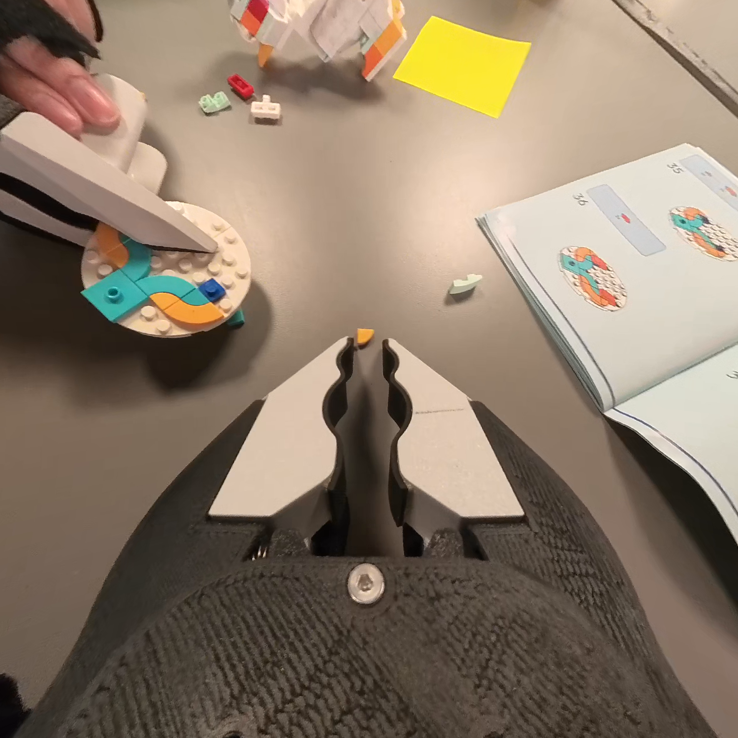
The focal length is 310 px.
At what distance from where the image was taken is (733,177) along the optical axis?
20.1 cm

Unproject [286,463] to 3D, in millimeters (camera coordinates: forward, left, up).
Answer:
(76, 20, -23)

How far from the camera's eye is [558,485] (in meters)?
0.07

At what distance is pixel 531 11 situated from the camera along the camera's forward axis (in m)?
0.25

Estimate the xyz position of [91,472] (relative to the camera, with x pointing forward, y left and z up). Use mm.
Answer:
(131, 118, -44)

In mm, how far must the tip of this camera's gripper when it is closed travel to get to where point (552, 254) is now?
120

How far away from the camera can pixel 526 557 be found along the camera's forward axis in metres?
0.06

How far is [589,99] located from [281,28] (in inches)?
8.43

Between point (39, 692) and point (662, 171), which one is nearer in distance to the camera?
point (39, 692)

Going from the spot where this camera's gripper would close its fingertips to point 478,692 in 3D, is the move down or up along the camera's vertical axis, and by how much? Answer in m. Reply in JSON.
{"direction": "down", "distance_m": 0.055}

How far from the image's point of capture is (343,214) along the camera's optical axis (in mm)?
179

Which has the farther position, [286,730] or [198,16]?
[198,16]

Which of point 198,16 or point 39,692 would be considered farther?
point 198,16

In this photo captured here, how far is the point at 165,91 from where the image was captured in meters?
0.20

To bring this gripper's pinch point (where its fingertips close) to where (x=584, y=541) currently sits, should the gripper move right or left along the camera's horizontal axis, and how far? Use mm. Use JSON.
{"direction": "right", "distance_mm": 42}

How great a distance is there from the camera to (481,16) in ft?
0.79

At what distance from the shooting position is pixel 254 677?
4.1 cm

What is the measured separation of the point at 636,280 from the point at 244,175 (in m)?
0.23

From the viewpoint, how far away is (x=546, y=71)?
0.23 m

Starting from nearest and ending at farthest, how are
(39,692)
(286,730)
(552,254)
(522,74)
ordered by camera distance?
(286,730), (39,692), (552,254), (522,74)

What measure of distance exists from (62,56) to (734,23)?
18.91 inches

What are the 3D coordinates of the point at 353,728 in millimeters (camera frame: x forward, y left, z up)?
(37, 2, -43)

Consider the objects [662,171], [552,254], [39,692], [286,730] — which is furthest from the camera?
[662,171]

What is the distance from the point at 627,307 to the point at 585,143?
0.415 feet

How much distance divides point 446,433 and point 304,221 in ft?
0.48

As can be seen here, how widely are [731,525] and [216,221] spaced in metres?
0.25

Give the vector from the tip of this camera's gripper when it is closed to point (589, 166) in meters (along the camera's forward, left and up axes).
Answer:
(0.050, -0.145, 0.119)
